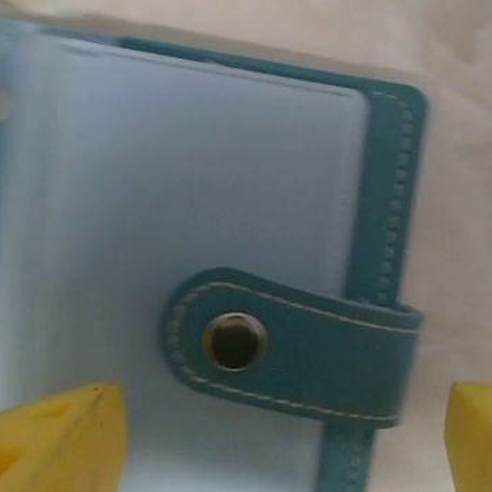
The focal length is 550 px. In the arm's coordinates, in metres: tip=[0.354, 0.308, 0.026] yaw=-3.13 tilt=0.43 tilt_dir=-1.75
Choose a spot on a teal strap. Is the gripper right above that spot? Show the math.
Teal strap: at (297, 343)
Going straight down, the gripper lands at: (281, 385)
Gap right in the picture ~ 0.003 m
Gap up in the picture ~ 0.008 m
Picture right, in the arm's axes = (cos(yaw), sin(yaw)) = (cos(-3.13), sin(-3.13)) = (-1.000, -0.012)
Picture up, in the arm's axes = (-sin(yaw), cos(yaw)) = (0.012, -1.000)
Move = gap right * picture right + gap up * picture up = 0.003 * (-1.000, -0.012) + 0.008 * (0.012, -1.000) = (-0.003, -0.008) m
New position = tip + move = (0.354, 0.308) + (-0.003, -0.008) = (0.351, 0.300) m
Distance to move = sqrt((-0.003)**2 + (-0.008)**2) = 0.009 m
Lined up (within 0.02 m)? 0.009 < 0.02, so yes
